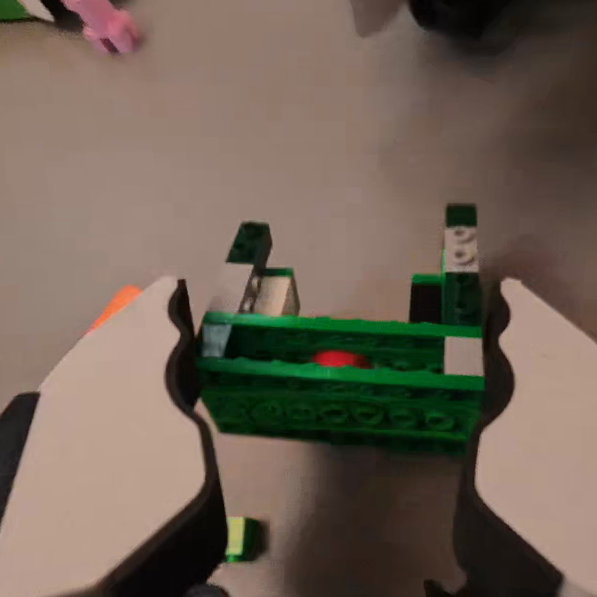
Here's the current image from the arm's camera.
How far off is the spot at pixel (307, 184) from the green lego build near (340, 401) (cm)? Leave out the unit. 11.4
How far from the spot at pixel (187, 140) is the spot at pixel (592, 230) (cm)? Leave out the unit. 17.7
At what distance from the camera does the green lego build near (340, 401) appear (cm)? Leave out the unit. 11.5
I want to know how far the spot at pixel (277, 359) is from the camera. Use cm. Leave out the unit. 12.4
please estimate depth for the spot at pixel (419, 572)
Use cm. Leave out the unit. 13.0
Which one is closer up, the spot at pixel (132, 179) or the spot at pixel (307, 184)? spot at pixel (307, 184)
